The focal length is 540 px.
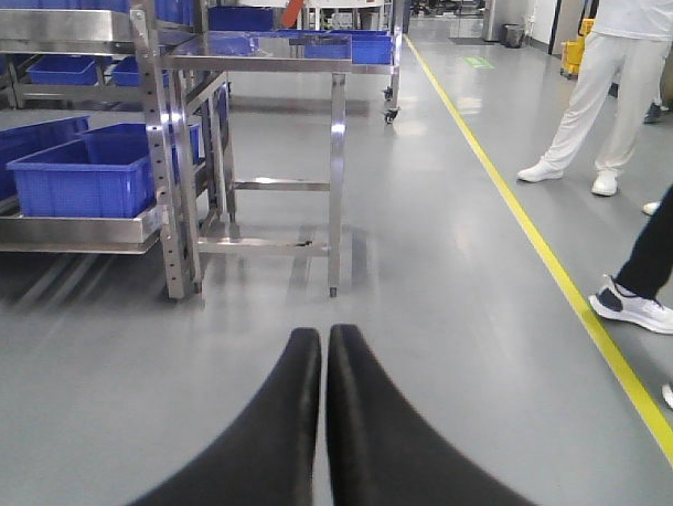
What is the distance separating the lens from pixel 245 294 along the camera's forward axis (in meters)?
1.927

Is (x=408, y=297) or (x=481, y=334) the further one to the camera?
(x=408, y=297)

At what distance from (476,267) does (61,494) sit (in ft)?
5.101

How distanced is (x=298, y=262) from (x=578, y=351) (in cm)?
109.3

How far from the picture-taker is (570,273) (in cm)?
215.0

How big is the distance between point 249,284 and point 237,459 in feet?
6.355

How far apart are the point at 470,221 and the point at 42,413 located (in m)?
1.865

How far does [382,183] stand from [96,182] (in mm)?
1680

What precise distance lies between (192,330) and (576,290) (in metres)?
1.382

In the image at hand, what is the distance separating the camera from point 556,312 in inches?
74.85

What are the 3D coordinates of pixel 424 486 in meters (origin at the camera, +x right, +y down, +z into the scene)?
(0.010, 0.028, 0.067)

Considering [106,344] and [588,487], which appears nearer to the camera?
[588,487]

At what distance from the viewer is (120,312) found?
1.807 metres

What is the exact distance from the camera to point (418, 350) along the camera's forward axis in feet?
5.499

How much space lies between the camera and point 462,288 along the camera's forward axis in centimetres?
200.6

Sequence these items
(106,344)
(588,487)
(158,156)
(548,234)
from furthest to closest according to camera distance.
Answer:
(548,234), (106,344), (158,156), (588,487)

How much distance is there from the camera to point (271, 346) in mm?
1685

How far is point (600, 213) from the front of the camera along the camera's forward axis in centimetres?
268.5

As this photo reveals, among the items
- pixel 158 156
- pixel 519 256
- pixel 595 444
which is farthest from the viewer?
pixel 519 256

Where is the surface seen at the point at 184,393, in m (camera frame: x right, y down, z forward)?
(-0.408, 0.378, 1.486)

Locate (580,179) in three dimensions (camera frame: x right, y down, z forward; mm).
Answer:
(1392, -420, 3123)

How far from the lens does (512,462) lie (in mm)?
1308

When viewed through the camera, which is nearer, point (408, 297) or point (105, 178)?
point (105, 178)
